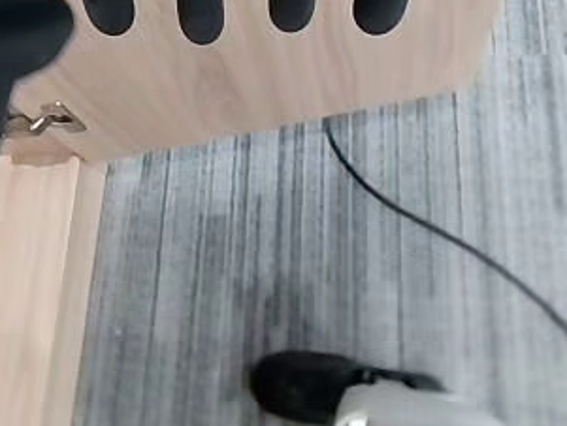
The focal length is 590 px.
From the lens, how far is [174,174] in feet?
2.051

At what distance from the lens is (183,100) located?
51.7 centimetres

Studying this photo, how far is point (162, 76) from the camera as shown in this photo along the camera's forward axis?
461 millimetres

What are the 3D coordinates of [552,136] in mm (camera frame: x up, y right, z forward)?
(75, 250, 613)

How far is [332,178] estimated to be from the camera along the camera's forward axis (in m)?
0.619

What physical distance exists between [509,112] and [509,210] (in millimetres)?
97

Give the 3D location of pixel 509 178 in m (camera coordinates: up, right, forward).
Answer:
(0.035, 0.209, 0.608)

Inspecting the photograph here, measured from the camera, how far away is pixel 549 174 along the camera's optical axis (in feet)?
1.988

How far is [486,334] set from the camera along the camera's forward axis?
582 mm

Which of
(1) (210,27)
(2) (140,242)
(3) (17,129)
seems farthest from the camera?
(2) (140,242)

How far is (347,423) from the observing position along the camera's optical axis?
0.350 m

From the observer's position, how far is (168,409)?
1.903 feet

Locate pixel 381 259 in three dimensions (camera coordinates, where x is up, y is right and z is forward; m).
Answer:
(-0.043, 0.091, 0.601)

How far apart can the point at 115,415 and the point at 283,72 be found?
0.365 m

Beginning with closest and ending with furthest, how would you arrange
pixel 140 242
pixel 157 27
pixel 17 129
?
pixel 157 27
pixel 17 129
pixel 140 242

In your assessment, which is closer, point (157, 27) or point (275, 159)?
point (157, 27)

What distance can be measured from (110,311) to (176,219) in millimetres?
116

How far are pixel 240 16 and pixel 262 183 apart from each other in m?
0.248

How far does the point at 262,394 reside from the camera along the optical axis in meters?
0.576

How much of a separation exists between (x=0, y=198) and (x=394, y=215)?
15.48 inches

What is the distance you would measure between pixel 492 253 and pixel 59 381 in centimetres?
42.0

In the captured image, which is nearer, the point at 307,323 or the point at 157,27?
the point at 157,27
